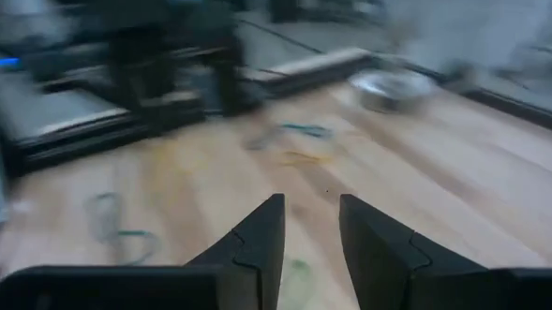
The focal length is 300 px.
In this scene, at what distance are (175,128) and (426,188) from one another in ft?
1.367

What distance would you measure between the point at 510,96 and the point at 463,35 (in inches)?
146.08

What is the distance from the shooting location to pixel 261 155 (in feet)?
1.486

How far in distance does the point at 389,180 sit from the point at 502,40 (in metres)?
3.814

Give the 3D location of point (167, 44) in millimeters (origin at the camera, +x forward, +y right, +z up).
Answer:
(280, -99, 101)

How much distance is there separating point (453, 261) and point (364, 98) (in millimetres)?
511

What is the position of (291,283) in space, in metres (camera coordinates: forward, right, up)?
(0.278, 0.015, -0.117)

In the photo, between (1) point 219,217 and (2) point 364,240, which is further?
(1) point 219,217

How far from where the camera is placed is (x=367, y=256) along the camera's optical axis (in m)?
0.079

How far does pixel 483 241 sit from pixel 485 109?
299mm

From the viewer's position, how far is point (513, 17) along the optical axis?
3.163 m

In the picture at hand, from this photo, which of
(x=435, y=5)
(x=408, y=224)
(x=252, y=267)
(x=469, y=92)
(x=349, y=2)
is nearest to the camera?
(x=252, y=267)

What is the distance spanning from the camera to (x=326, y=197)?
36.6 centimetres

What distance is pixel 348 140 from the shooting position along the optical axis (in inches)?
18.20

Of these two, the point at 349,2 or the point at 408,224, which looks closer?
the point at 408,224

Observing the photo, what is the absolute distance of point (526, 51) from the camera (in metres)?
2.940

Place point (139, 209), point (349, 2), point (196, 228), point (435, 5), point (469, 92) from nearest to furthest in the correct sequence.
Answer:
point (196, 228) → point (139, 209) → point (469, 92) → point (435, 5) → point (349, 2)

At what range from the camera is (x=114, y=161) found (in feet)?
1.577

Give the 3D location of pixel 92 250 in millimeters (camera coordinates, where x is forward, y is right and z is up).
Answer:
(337, -201, -104)

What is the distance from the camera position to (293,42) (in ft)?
12.668

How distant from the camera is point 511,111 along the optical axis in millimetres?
471

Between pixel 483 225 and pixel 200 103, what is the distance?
1.558 feet

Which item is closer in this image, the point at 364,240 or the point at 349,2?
the point at 364,240
